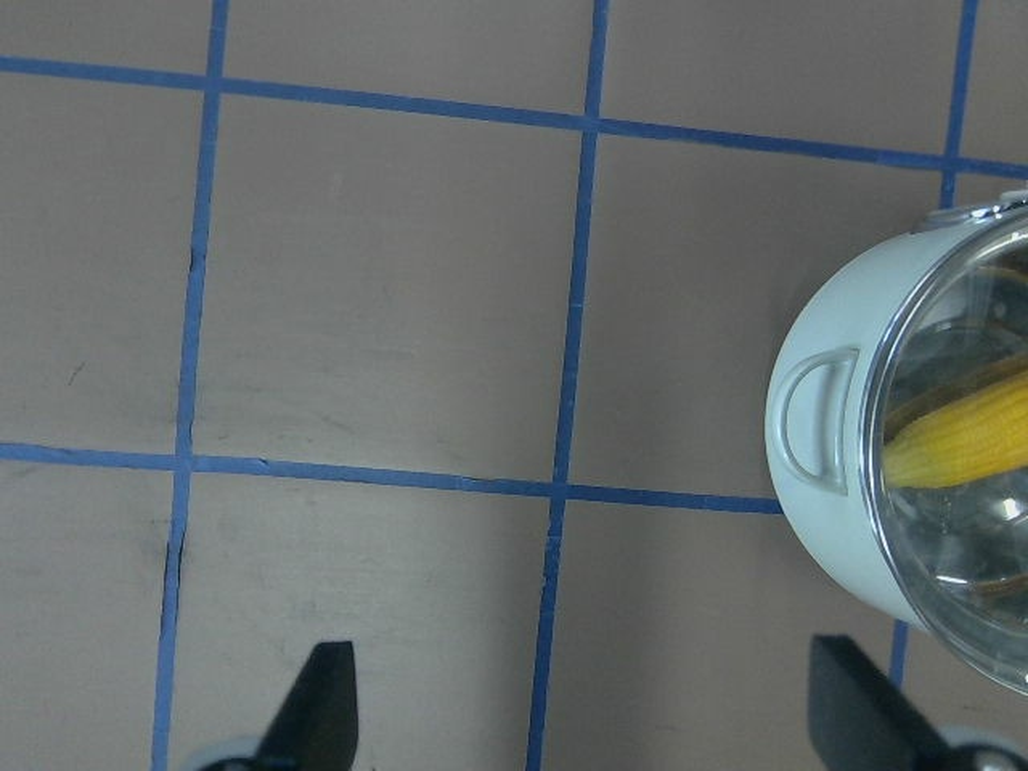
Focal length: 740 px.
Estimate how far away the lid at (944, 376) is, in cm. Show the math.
Actual span ≈ 22.5 cm
Endpoints: (944, 212), (944, 643)
Span in the image = 643 - 212 = 431 px
Distance from the camera = focal length × actual span / span in the image = 740 × 22.5 / 431 = 38.6 cm
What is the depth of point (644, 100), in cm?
48.2
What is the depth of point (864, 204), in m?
0.491
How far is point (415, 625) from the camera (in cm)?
47.9
